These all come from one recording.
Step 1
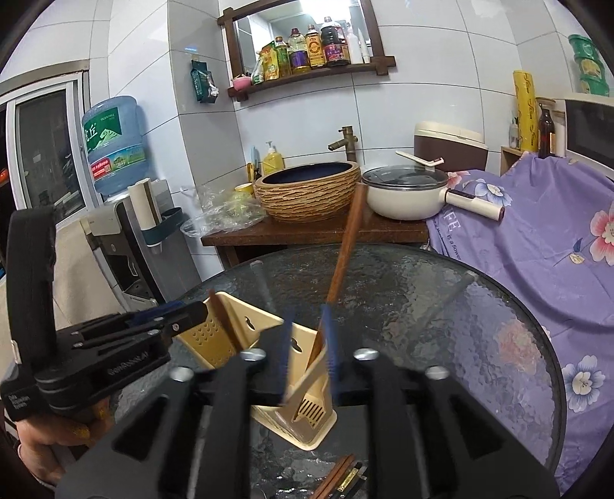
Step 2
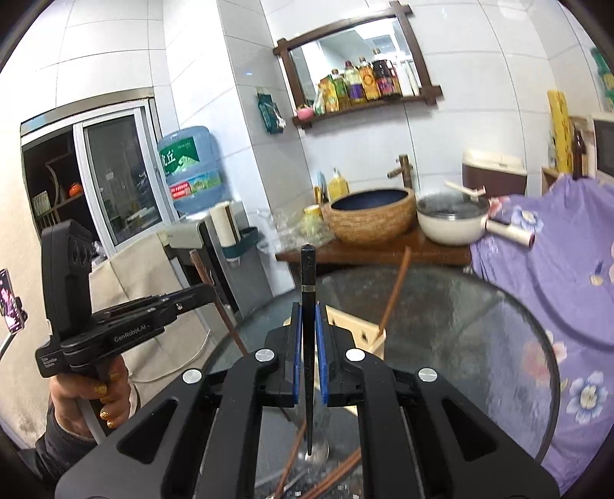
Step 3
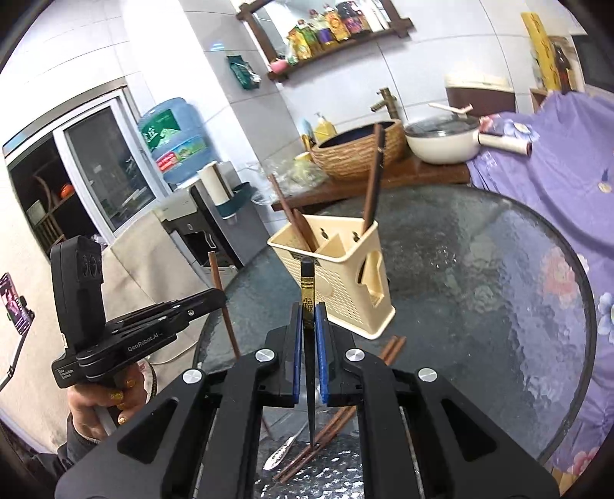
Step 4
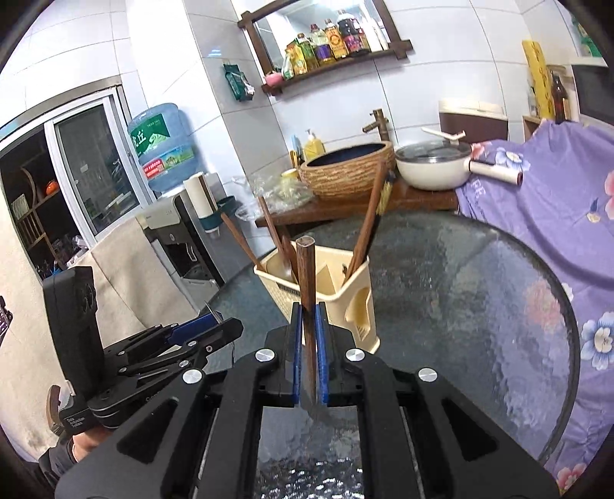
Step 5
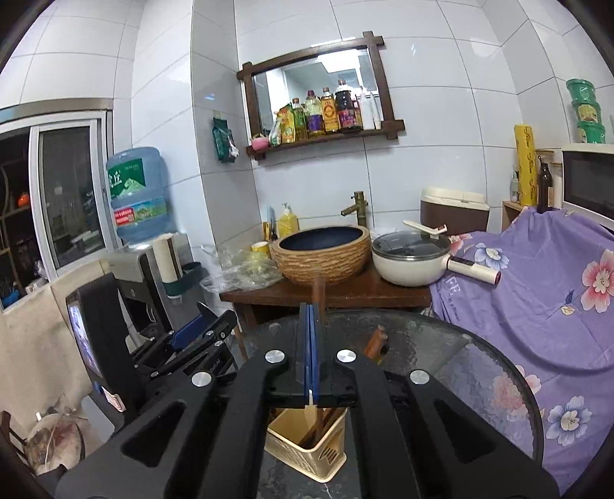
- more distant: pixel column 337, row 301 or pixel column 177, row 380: Pixel column 337, row 301
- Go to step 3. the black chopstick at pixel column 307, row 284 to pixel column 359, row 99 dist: 115.6 cm
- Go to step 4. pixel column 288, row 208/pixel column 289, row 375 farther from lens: Pixel column 288, row 208
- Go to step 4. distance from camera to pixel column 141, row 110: 90.2 cm
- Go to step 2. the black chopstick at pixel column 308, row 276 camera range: 10.8 cm
